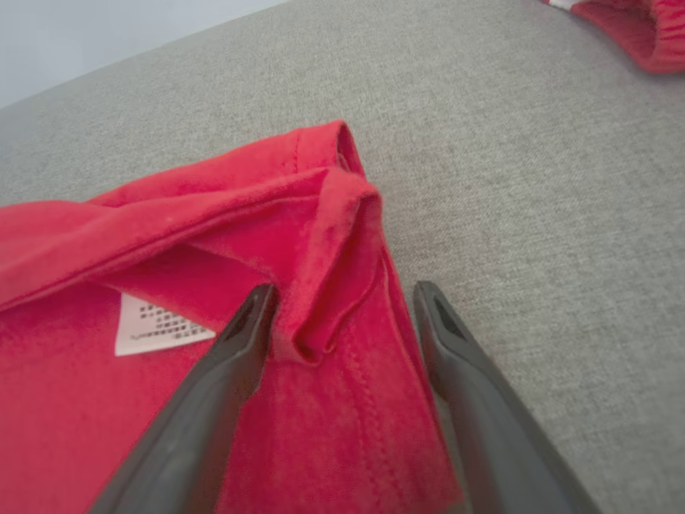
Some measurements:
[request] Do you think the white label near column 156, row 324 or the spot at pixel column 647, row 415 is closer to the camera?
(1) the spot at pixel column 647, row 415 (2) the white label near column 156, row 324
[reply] (1) the spot at pixel column 647, row 415
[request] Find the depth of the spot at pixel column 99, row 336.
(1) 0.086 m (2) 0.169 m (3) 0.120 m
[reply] (3) 0.120 m
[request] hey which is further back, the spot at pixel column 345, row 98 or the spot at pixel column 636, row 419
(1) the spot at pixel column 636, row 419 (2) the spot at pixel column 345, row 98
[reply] (2) the spot at pixel column 345, row 98
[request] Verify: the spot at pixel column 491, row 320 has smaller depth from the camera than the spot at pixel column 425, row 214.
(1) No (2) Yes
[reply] (2) Yes
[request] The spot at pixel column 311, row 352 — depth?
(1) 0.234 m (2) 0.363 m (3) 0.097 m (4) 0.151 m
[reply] (3) 0.097 m
